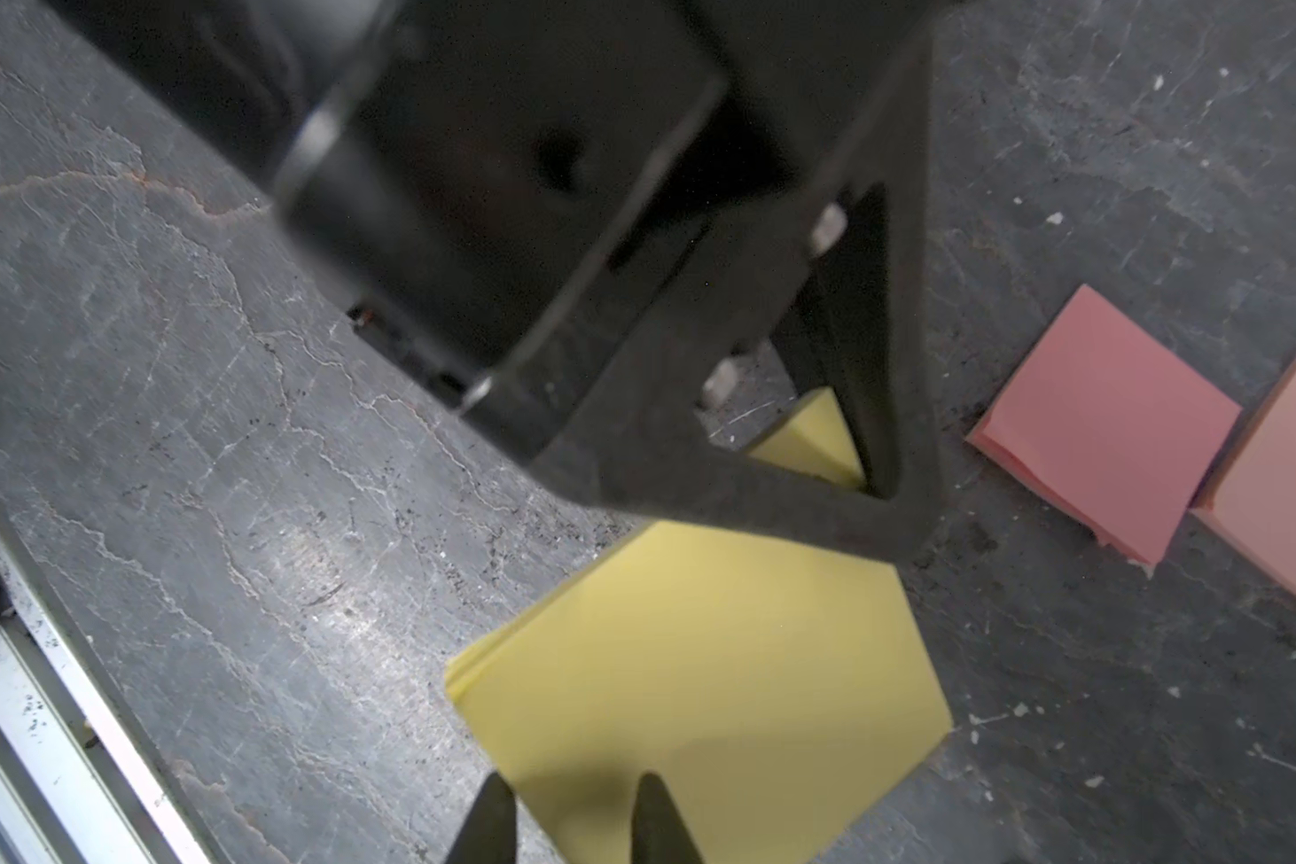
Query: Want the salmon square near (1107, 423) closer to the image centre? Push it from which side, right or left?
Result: right
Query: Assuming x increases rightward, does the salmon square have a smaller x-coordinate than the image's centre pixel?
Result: no
